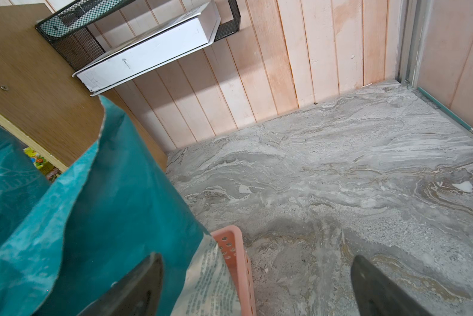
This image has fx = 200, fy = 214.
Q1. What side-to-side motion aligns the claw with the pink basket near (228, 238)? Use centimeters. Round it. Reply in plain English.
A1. Measured sideways from the fingers, the position of the pink basket near (228, 238) is 4 centimeters to the left.

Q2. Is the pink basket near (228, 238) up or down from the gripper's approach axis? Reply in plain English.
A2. In the end effector's frame, pointing straight at the pink basket near (228, 238) requires the gripper to move down.

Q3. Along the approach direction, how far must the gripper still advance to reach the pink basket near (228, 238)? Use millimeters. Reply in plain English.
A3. The remaining forward travel before the fingers are even with the pink basket near (228, 238) is 150 millimeters.

